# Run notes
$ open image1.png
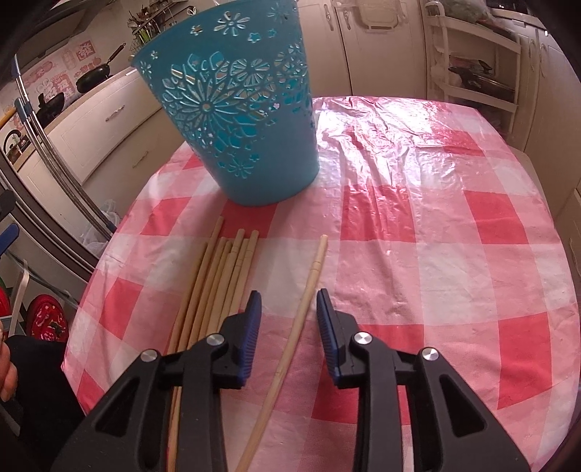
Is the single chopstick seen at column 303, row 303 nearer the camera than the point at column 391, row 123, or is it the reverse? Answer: The single chopstick seen at column 303, row 303 is nearer the lens.
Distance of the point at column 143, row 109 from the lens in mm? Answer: 909 millimeters.
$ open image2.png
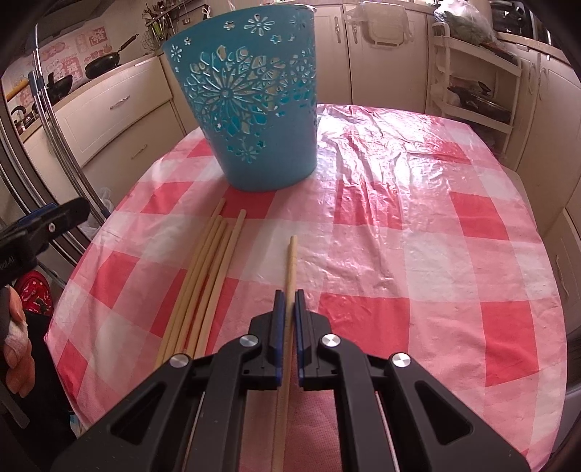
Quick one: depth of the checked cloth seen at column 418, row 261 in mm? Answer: 133 millimeters, roughly.
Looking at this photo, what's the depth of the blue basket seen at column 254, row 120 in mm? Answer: About 144 millimeters from the camera.
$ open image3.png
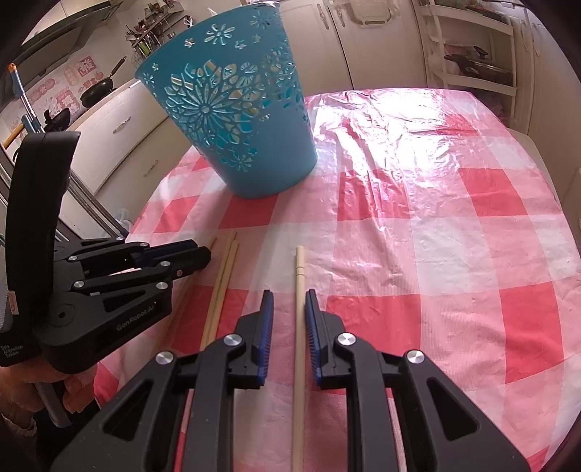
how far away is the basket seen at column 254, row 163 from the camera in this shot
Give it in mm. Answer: That's 172 millimeters.
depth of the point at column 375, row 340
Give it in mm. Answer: I'd estimate 103 millimeters.
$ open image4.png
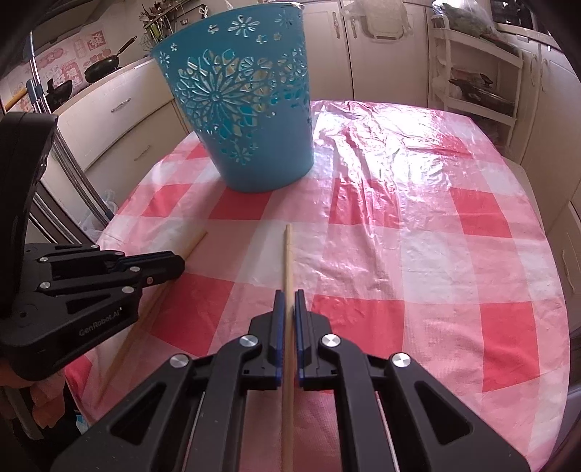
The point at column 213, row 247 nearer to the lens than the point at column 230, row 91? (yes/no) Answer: no
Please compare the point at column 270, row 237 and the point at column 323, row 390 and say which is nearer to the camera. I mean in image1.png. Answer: The point at column 323, row 390 is the nearer one.
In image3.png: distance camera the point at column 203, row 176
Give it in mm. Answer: The camera is 276 millimeters from the point at column 203, row 176.
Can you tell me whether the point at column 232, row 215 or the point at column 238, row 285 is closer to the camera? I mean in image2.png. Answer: The point at column 238, row 285 is nearer.
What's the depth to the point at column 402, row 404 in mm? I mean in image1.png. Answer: 81 millimeters or so.
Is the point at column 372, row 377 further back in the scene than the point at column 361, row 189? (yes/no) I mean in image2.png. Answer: no
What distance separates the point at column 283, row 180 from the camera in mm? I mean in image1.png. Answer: Close to 174 millimeters.
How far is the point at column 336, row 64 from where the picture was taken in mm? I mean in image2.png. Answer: 764 millimeters.
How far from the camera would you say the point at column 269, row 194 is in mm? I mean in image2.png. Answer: Maybe 200 millimeters.
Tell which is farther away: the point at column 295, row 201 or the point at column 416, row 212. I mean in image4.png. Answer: The point at column 295, row 201 is the more distant one.
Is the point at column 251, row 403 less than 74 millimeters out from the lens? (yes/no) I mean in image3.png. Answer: no
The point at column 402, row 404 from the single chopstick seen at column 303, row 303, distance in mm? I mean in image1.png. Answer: 84 millimeters
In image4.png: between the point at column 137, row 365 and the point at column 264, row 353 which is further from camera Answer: Farther: the point at column 137, row 365
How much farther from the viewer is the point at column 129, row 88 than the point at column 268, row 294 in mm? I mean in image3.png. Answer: Roughly 653 millimeters farther from the camera.
